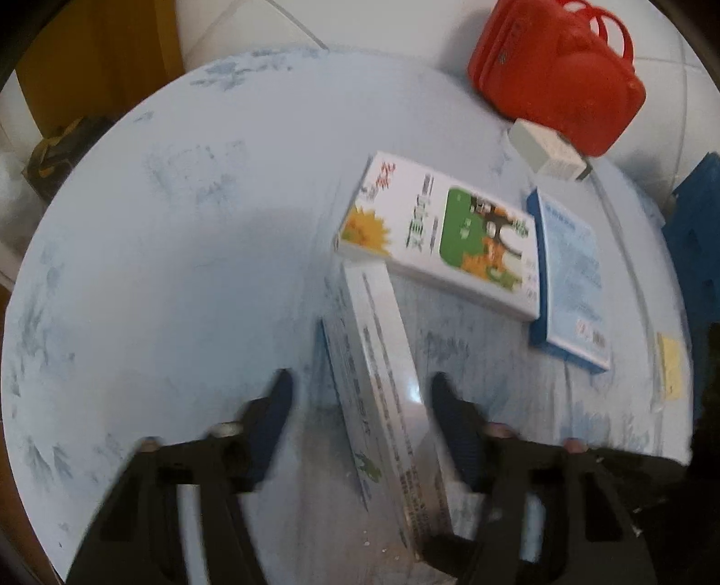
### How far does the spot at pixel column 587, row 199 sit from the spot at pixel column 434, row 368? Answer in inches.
14.3in

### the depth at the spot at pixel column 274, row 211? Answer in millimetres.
188mm

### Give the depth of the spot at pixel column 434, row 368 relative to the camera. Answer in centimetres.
16.5cm

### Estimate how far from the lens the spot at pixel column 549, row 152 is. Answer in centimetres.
25.3cm

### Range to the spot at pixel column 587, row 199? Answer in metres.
0.293m

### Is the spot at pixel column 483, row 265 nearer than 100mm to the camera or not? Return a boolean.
False

